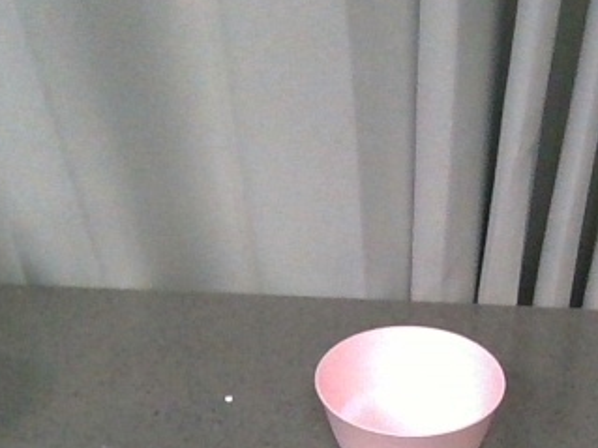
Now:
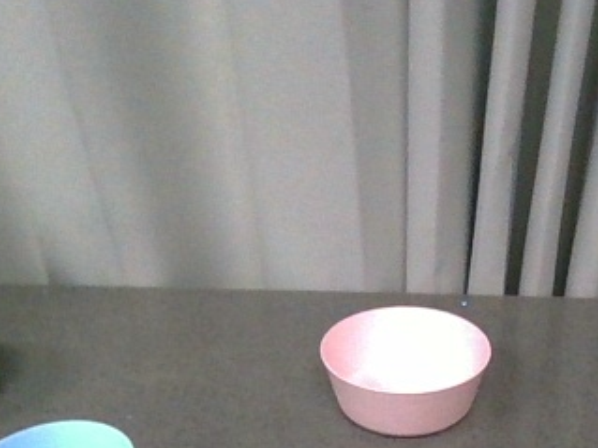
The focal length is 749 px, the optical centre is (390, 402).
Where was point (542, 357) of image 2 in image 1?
[559, 380]
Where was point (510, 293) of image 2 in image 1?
[525, 302]
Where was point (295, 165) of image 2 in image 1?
[291, 162]
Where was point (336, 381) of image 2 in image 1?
[331, 416]
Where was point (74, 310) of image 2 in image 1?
[50, 315]
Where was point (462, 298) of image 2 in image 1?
[471, 309]
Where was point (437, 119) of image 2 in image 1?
[449, 115]
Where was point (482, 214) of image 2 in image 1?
[496, 219]
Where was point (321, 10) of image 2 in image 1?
out of view
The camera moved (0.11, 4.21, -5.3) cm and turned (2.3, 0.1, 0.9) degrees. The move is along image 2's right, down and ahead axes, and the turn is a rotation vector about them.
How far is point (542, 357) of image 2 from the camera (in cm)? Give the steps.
Same point in image 1: (559, 380)
Lens distortion: small
With the camera's turn undone = (559, 380) rotated by (-2.3, -0.1, -0.9) degrees = (557, 407)
Parallax in y = 407 − 357 = 50 px
Pixels from centre = 407 − 402 = 5 px
Depth = (focal length × move down − pixels from centre × move ahead) ÷ parallax = (749 × 4.21 − 5 × (-5.3)) ÷ 50 = (3153.29 − (-26.5)) ÷ 50 = 3179.79 ÷ 50 = 63.6 cm
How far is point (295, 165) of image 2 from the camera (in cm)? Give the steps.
Same point in image 1: (291, 162)
Lens distortion: small
With the camera's turn undone = (291, 162) rotated by (-2.3, -0.1, -0.9) degrees = (287, 196)
Parallax in y = 196 − 165 = 31 px
Pixels from centre = 196 − 402 = -206 px
Depth = (focal length × move down − pixels from centre × move ahead) ÷ parallax = (749 × 4.21 − (-206) × (-5.3)) ÷ 31 = (3153.29 − 1091.8) ÷ 31 = 2061.49 ÷ 31 = 66.5 cm
